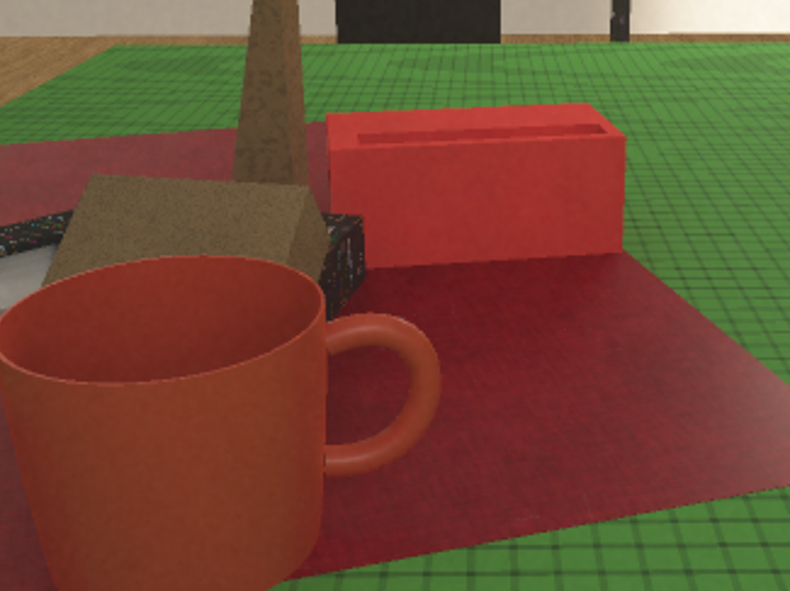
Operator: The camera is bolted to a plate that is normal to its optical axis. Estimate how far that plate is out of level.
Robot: around 67°
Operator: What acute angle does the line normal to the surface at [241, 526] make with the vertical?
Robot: around 85°
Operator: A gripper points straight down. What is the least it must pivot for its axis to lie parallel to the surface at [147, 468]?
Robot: around 3°
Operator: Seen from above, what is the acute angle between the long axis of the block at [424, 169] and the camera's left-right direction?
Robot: around 5°
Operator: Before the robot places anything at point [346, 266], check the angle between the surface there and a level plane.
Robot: around 90°
